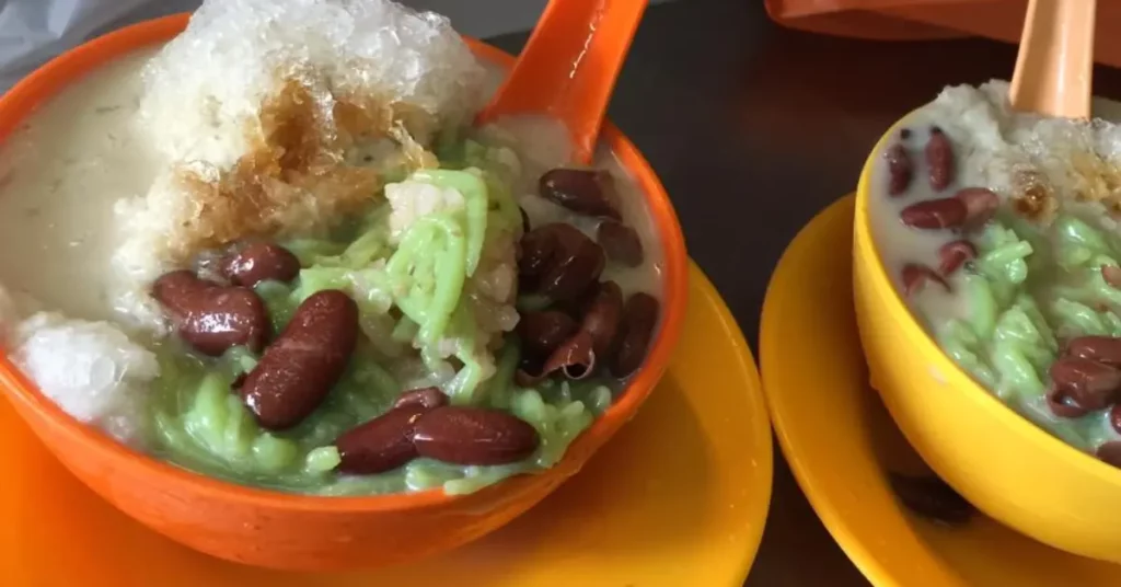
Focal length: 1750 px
### what is distance of the red kidney bean at [302, 361] to the camera
Report lengths in inches.
It's 8.5 in away.

### Grasp planning: width of the red kidney bean at [302, 361] in inches?
About 0.4 in.

